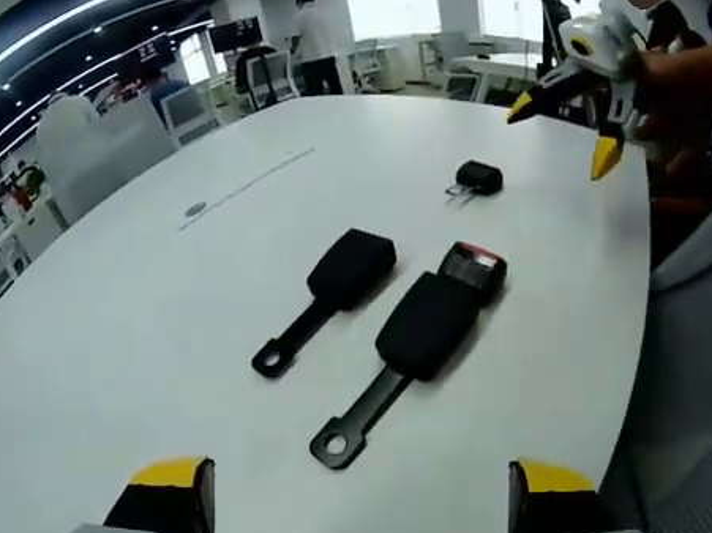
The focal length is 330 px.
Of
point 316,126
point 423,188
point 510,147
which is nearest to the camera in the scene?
point 423,188

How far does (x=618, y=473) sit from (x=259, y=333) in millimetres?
304

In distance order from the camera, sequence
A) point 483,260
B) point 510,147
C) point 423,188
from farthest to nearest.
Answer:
point 510,147 > point 423,188 > point 483,260

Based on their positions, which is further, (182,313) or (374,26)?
(374,26)

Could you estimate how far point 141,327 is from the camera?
1.027ft

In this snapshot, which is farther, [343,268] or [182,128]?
[182,128]

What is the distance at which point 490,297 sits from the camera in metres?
0.25

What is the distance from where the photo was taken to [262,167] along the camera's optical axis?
577mm

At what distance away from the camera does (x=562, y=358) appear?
8.09 inches

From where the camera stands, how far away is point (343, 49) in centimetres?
344.3

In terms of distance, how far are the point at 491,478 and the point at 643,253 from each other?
0.30 m

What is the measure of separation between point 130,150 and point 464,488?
1240mm

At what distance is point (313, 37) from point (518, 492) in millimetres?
3565

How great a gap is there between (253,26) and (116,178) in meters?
2.57

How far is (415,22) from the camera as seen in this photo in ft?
11.74

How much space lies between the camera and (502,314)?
247mm

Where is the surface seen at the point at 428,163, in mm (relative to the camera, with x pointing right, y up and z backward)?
(106, 154, -471)

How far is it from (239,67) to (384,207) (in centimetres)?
275.7

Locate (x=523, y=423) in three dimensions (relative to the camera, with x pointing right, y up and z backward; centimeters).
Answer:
(10.8, -9.8, -17.8)

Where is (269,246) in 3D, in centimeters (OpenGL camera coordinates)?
(-9.9, 2.4, -37.4)

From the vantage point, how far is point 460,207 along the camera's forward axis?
369 millimetres

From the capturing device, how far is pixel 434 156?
0.49 metres

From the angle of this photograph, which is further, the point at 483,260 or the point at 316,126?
the point at 316,126
